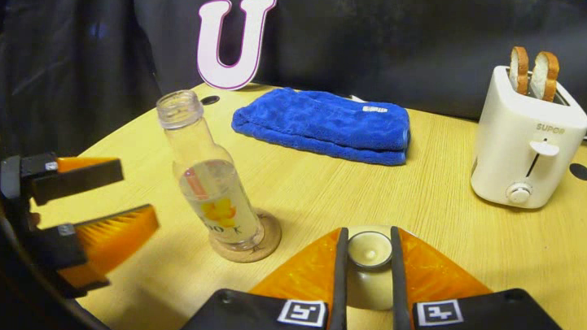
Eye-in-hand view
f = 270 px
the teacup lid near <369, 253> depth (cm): 13
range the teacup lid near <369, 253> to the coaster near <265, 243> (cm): 19
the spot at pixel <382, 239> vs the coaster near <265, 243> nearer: spot at pixel <382, 239>
